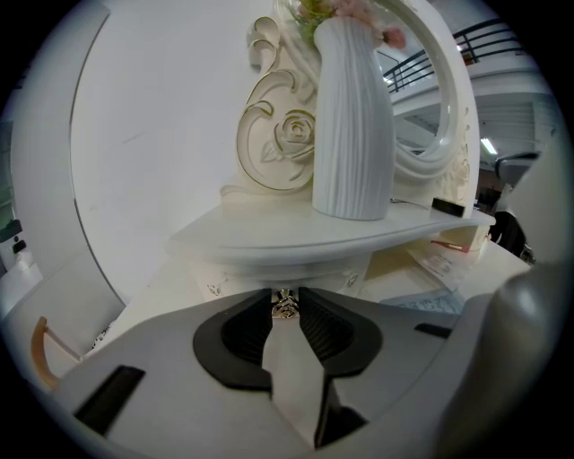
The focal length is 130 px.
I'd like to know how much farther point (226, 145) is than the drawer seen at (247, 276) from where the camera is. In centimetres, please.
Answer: 6.8
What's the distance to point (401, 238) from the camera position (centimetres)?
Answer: 9.8
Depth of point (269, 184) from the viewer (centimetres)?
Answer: 19.0
